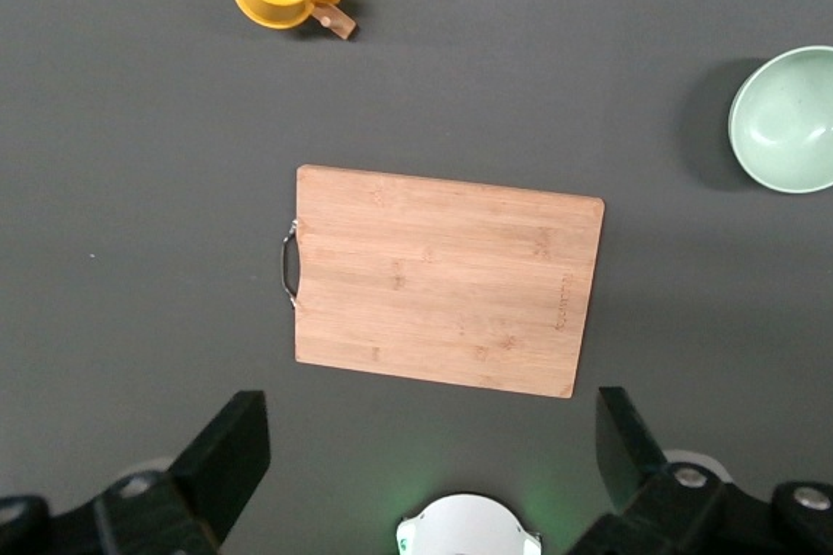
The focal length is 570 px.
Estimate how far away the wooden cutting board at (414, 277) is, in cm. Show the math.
True size ≈ 32.5 cm
Opposite edges: (299, 263), (588, 299)
Size in the image = sqrt((588 - 299)^2 + (299 - 263)^2) = 291 px
Distance from the camera = focal length * true size / size in the image = 570 * 32.5 / 291 = 63.7 cm
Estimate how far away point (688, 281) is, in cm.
61.8
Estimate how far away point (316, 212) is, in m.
0.620
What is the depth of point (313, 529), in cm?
74.6
